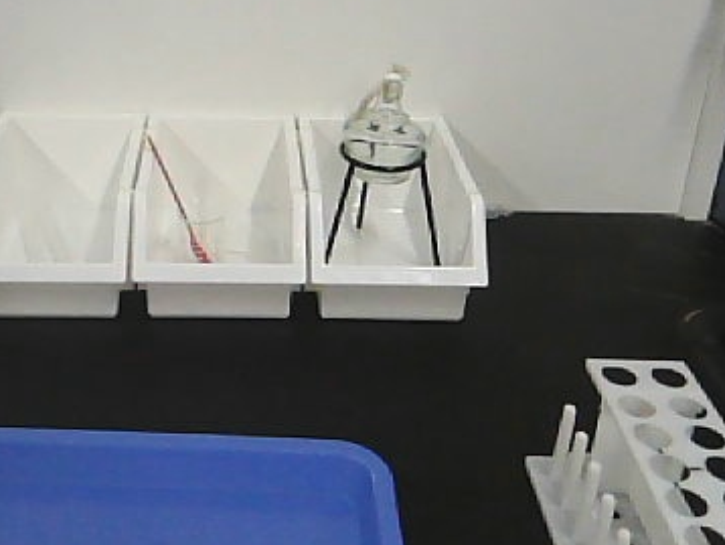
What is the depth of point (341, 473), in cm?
71.6
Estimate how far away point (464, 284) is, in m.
0.869
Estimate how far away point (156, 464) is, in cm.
72.2
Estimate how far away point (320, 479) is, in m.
0.717
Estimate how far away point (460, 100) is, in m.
1.038
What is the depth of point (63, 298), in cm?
89.7
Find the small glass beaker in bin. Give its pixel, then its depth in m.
(203, 225), 1.043 m
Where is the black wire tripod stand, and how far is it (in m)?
(436, 250), 0.994 m
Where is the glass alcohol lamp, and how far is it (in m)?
(385, 150), 0.940 m
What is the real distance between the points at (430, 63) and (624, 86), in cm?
21.0
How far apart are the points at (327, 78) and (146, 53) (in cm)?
18.9
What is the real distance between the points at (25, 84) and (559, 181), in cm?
58.4
